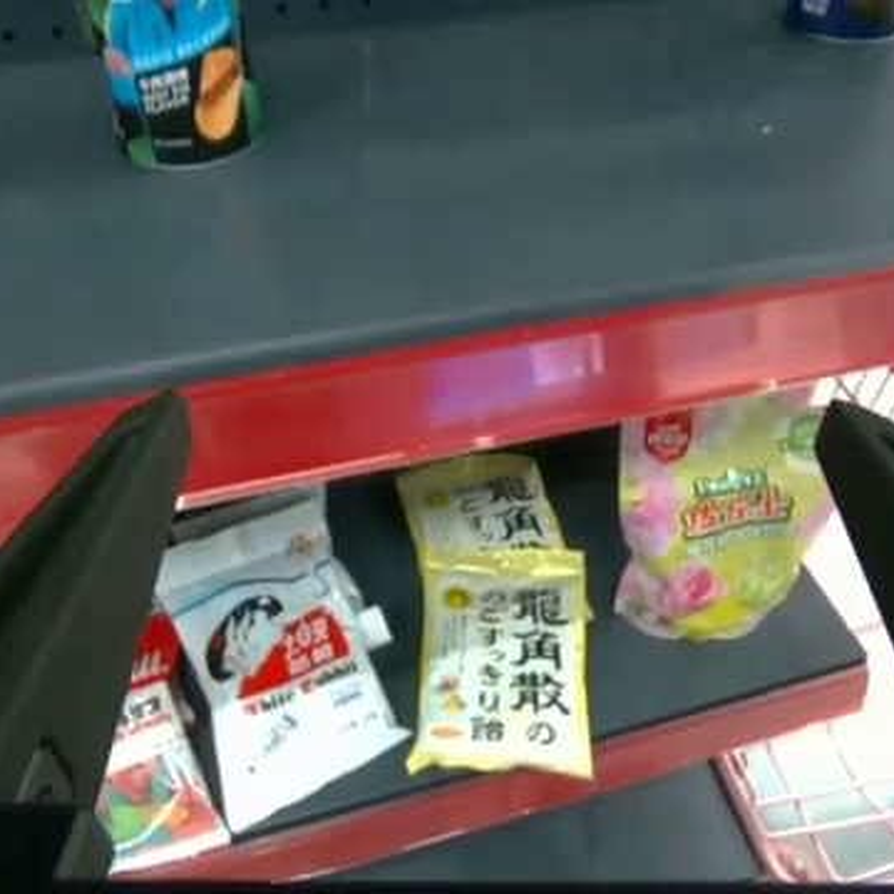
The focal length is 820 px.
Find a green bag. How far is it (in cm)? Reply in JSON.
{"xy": [726, 520], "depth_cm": 59.6}
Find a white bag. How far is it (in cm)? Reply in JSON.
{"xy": [264, 659], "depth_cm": 60.4}
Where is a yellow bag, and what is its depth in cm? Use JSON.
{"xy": [500, 632], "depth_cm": 64.0}
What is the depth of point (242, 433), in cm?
26.8
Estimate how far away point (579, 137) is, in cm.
37.8
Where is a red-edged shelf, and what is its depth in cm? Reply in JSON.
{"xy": [522, 224], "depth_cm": 32.4}
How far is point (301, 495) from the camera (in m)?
0.69
